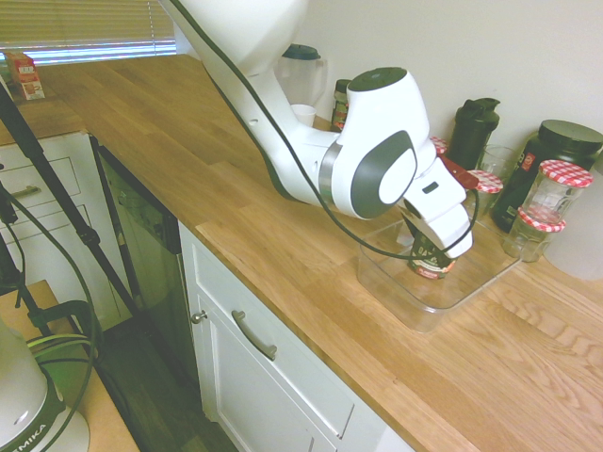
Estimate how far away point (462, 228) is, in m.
0.48
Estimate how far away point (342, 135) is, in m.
0.41
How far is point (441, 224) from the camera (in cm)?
47.2
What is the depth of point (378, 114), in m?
0.40
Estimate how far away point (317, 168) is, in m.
0.42
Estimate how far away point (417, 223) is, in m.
0.56
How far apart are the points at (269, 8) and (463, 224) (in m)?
0.35
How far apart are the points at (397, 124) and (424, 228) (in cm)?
19.1
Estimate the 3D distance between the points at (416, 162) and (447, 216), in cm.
9.4
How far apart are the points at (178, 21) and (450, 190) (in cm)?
35.3
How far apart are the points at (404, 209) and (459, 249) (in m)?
0.12
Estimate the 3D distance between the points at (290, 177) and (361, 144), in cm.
10.3
